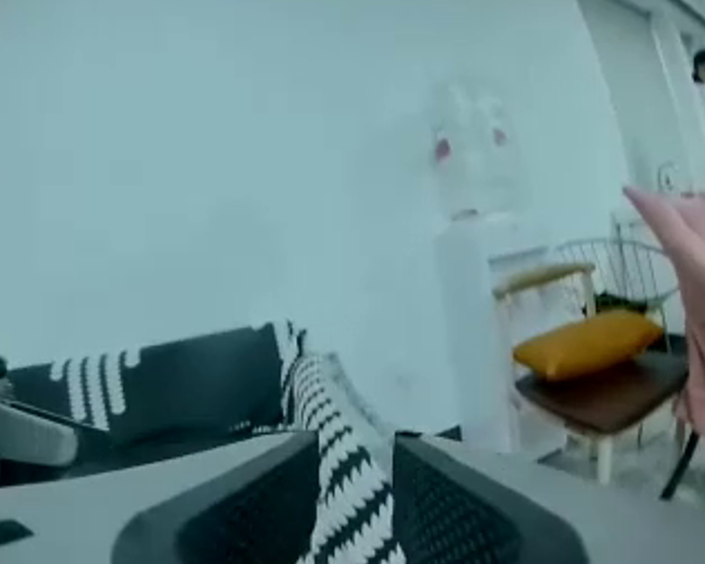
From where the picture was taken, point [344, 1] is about 109.3 centimeters away.
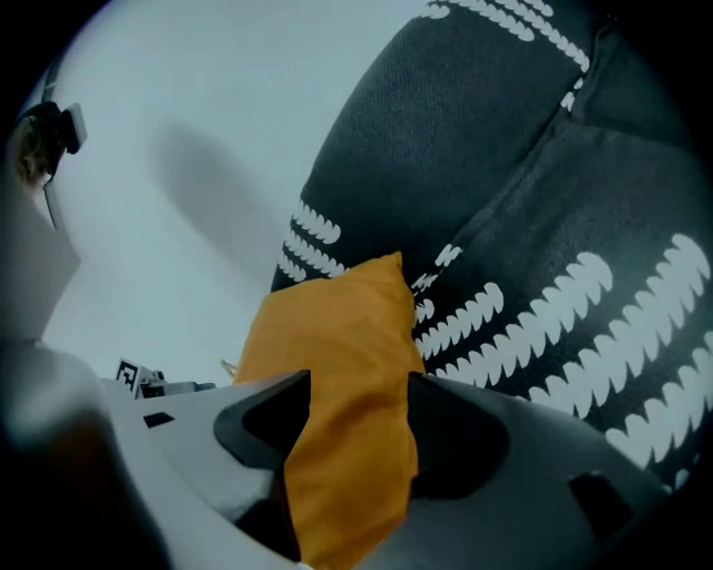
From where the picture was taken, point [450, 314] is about 22.3 centimeters away.
